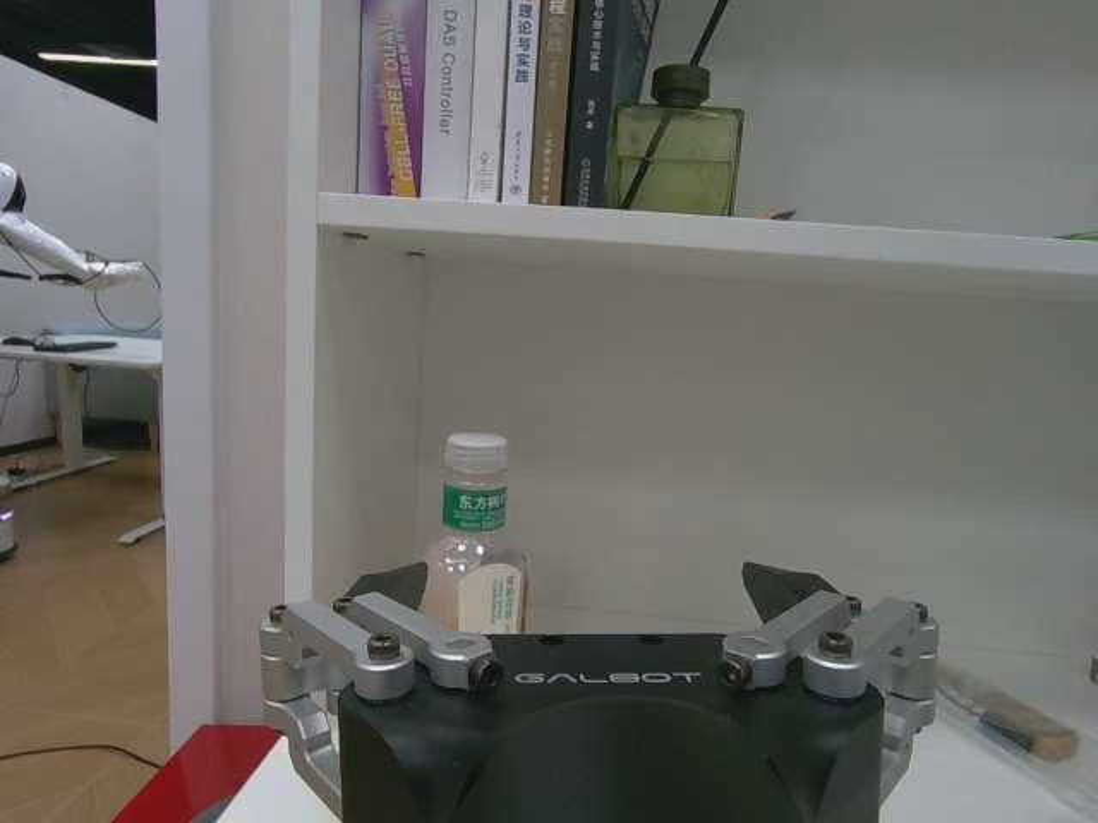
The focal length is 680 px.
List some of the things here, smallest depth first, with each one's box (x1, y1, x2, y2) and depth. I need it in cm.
- brown book: [530, 0, 575, 204], 40.8 cm
- dark blue book: [564, 0, 659, 207], 40.9 cm
- white book: [468, 0, 510, 202], 41.1 cm
- white book: [501, 0, 540, 204], 41.1 cm
- clear plastic bottle: [422, 432, 525, 634], 41.7 cm
- purple book: [359, 0, 427, 197], 42.1 cm
- white book: [422, 0, 475, 201], 42.3 cm
- white desk: [220, 652, 1098, 823], 44.7 cm
- green glass diffuser bottle: [607, 65, 745, 216], 47.1 cm
- white desk: [0, 334, 165, 545], 290.2 cm

